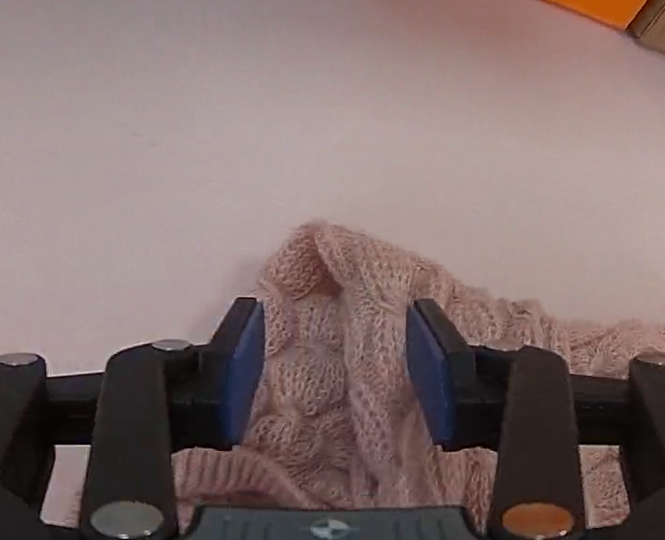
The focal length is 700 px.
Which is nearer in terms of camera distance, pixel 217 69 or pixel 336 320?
pixel 336 320

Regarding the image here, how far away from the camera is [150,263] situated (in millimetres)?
219

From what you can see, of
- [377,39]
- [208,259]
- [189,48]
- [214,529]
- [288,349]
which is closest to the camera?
[214,529]

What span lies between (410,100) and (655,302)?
144 millimetres

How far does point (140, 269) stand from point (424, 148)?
13.4 centimetres

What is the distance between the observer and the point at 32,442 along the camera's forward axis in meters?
0.086

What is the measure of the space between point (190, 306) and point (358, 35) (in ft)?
0.543

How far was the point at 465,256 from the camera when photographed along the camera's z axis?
0.878ft

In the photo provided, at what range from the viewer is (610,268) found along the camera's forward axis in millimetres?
294

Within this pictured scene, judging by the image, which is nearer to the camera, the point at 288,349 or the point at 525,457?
the point at 525,457

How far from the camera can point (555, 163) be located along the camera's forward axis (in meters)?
0.319

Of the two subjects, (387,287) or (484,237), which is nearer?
(387,287)

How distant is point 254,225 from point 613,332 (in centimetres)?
13.9

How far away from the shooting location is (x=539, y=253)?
0.283 metres

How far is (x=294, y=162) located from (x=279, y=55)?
0.058 meters

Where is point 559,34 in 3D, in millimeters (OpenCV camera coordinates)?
(136, -137, 386)

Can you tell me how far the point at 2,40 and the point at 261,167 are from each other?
0.114 meters

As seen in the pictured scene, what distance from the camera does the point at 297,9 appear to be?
1.017 ft

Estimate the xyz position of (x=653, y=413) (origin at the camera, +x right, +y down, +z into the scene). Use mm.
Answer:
(41, 20, 84)

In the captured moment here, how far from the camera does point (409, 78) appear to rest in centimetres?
31.2

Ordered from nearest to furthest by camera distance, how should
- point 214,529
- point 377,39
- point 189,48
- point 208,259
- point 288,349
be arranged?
point 214,529
point 288,349
point 208,259
point 189,48
point 377,39

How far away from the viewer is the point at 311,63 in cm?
29.4

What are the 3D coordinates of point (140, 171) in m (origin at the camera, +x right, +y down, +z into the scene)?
(-0.066, -0.033, 0.235)
